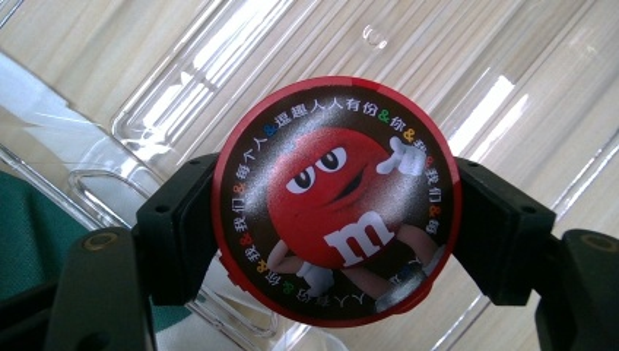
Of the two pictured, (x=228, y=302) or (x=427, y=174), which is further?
(x=228, y=302)

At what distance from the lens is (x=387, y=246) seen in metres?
0.082

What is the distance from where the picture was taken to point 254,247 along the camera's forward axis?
82 mm

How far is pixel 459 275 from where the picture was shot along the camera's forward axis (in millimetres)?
173

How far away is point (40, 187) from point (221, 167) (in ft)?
0.457

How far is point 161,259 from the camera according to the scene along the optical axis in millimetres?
70

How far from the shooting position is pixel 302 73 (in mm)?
166

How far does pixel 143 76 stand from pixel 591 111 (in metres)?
0.242

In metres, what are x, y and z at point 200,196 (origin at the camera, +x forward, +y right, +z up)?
(0.080, -0.028, -0.005)

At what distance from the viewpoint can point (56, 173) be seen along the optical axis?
162mm

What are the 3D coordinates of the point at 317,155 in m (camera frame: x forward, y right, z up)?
(0.081, 0.002, 0.005)

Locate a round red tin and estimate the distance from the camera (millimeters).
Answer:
(336,201), 81 millimeters

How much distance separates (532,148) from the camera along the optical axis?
0.172 m

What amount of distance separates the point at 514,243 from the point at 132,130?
171 millimetres

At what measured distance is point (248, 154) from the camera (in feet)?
0.268

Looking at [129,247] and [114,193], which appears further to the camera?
[114,193]

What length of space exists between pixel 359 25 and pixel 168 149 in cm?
11.9
